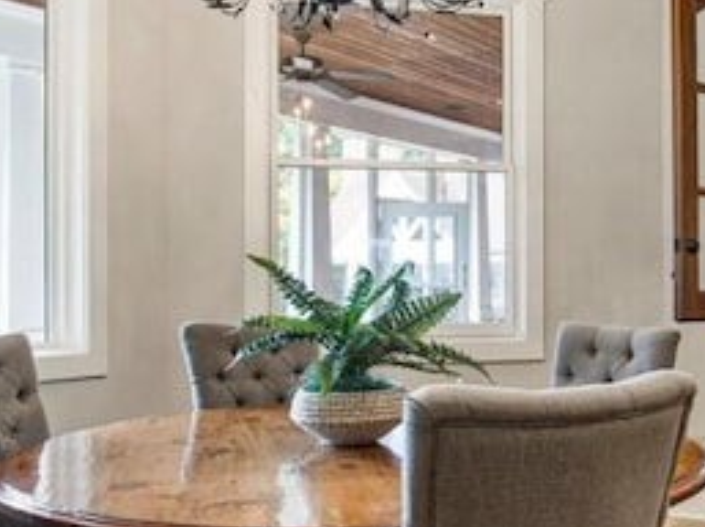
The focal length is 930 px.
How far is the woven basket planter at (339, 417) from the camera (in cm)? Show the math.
Edges: (289, 416), (403, 413)
Actual size ~ 25.4 cm
Size in pixels = sqrt((403 - 289)**2 + (416 - 413)**2) = 114 px
Depth = focal length * actual size / size in pixels = 930 * 25.4 / 114 = 207.2 cm
